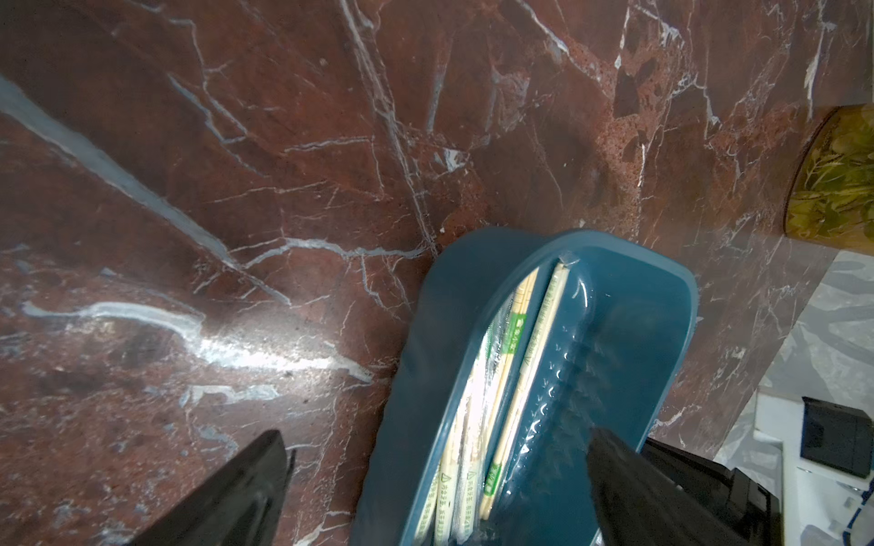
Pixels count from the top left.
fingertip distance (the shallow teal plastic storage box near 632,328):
17.5 cm.
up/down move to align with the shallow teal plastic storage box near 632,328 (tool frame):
Down 3.8 cm.
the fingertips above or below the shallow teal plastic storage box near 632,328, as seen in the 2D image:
Below.
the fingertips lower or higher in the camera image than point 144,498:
Higher.
